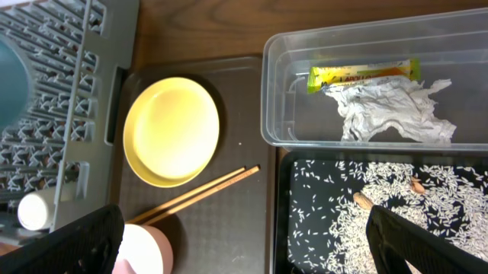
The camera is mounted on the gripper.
the light blue bowl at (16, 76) position wrt fingertips: left 253 mm, up 18 mm, forward 203 mm
the yellow plate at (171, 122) side relative to gripper (left/right): left
the yellow plate ahead of fingertips along the gripper's pointing direction: 330 mm
